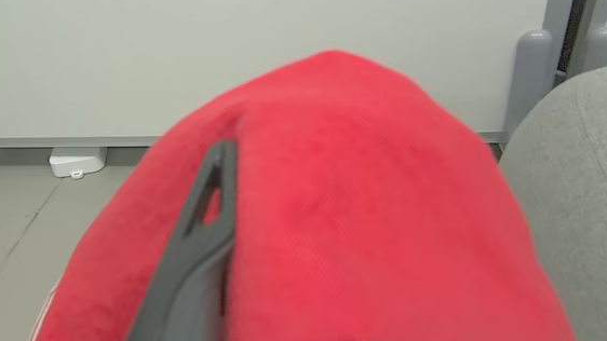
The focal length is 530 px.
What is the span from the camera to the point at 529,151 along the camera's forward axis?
43.0 centimetres

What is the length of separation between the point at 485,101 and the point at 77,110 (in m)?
0.609

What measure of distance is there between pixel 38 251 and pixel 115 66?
0.300 metres

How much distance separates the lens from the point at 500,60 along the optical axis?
2.307 feet

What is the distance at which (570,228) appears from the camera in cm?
34.6

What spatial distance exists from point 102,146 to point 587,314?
2.420 ft

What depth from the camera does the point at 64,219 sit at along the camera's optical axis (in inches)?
31.66

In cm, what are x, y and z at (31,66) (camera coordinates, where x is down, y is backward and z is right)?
(-15.6, -74.8, -41.1)

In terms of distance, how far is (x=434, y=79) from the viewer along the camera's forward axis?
0.724 metres

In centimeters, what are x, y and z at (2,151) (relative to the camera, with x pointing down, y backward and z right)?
(-3.4, -95.2, -57.7)

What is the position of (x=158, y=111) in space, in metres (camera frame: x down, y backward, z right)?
(-0.090, -0.792, -0.226)

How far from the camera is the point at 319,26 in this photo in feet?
2.239

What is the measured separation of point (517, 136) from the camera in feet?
1.575

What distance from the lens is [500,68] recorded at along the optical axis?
0.710 m

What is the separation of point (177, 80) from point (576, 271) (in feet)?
1.895

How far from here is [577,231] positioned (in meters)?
0.339
